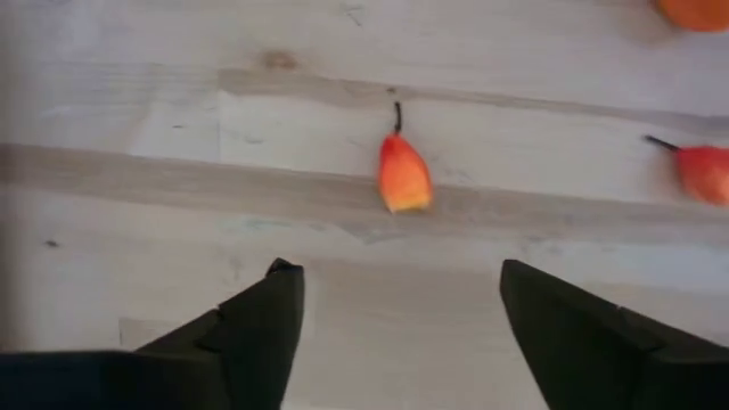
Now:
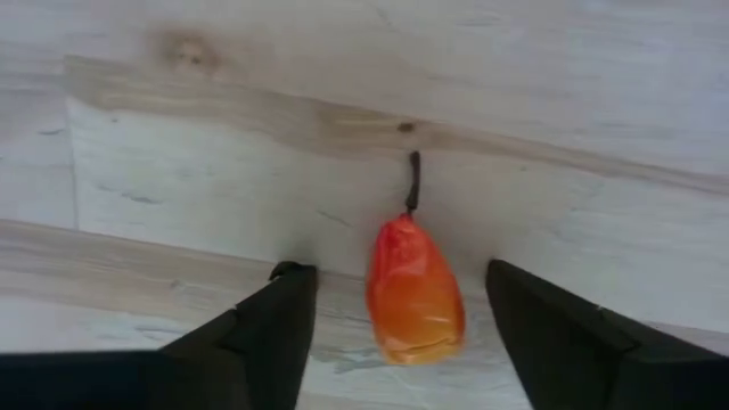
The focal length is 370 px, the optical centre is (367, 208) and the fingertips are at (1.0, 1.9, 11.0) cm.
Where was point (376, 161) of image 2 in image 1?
[378, 110]
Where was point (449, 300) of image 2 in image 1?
[421, 174]
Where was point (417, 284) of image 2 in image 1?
[403, 164]
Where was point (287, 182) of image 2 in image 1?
[331, 125]
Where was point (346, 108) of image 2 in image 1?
[360, 83]
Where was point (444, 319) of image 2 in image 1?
[419, 185]
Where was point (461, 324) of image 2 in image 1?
[430, 189]
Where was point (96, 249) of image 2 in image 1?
[227, 174]
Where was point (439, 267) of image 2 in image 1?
[414, 156]
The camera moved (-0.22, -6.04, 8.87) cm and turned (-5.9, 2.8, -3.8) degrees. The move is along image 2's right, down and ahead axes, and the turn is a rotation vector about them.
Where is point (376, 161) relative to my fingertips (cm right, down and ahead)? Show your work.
In image 1: (378, 110)
Lens distortion: small
Corrected for the turn = (378, 110) rotated by (5.9, -2.8, 3.8) degrees = (368, 68)
Parallax in y = 68 - 161 = -93 px
Pixels from centre = 68 - 208 = -140 px
Depth = (focal length * move down - pixels from centre * move ahead) / parallax = (370 * (-6.04) - (-140) * 8.87) / (-93) = (-2234.8 - (-1241.8)) / (-93) = -993 / (-93) = 10.7 cm
Right of the camera = (x - centre x) * depth / focal length = (376 - 367) * 10.7 / 370 = 0.3 cm
Down from the camera = (y - centre y) * depth / focal length = (161 - 208) * 10.7 / 370 = -1.4 cm
From the fingertips = (right, down, depth) - fingertips = (0.3, -1.4, 10.7) - (1.0, 1.9, 11.0) = (-0.7, -3.3, -0.3) cm
Between the fingers? no
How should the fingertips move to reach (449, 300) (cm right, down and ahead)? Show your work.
In image 1: (421, 174)
Lens distortion: small
Corrected for the turn = (421, 174) rotated by (5.9, -2.8, 3.8) degrees = (407, 139)
Parallax in y = 139 - 300 = -161 px
Pixels from centre = 139 - 208 = -69 px
Depth = (focal length * move down - pixels from centre * move ahead) / parallax = (370 * (-6.04) - (-69) * 8.87) / (-161) = (-2234.8 - (-612.03)) / (-161) = -1622.77 / (-161) = 10.1 cm
Right of the camera = (x - centre x) * depth / focal length = (449 - 367) * 10.1 / 370 = 2.2 cm
Down from the camera = (y - centre y) * depth / focal length = (300 - 208) * 10.1 / 370 = 2.5 cm
From the fingertips = (right, down, depth) - fingertips = (2.2, 2.5, 10.1) - (1.0, 1.9, 11.0) = (1.2, 0.6, -0.9) cm
Between the fingers? yes
